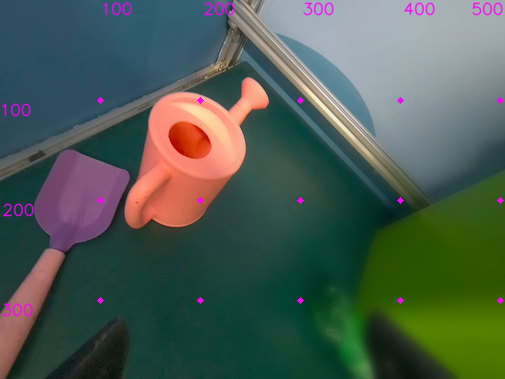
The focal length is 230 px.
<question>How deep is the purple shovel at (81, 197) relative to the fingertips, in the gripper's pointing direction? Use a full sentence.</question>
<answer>Along the gripper's pointing direction, the purple shovel at (81, 197) lies ahead of the fingertips by 15.9 cm.</answer>
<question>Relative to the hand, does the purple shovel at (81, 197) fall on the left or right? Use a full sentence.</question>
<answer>In the photo, the purple shovel at (81, 197) is found to the left of the gripper.</answer>
